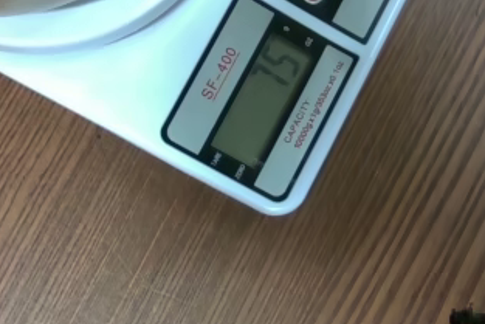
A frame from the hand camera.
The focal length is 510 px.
How wide does the hand have to open to take the display (centimetres)? Roughly is fine.
2 cm

What does the display measure lengthwise (centimetres)? Roughly is fine.
5 cm

Give an estimate of the distance between the scale at column 213, row 55 and the display at column 281, row 67. Give it in centimetres. Roughly is fine.
3 cm

